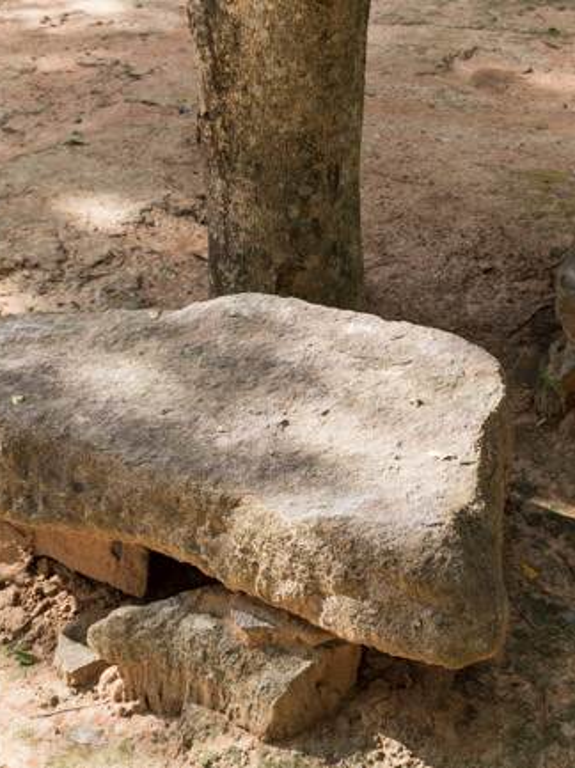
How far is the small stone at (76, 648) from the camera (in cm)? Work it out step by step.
Edges: (80, 616), (80, 689)
Real size ≈ 16.5 cm
Size in the image = 689 - 616 = 73 px
Focal length ≈ 1200 px
Depth = focal length * real size / size in the image = 1200 * 16.5 / 73 = 271.2 cm
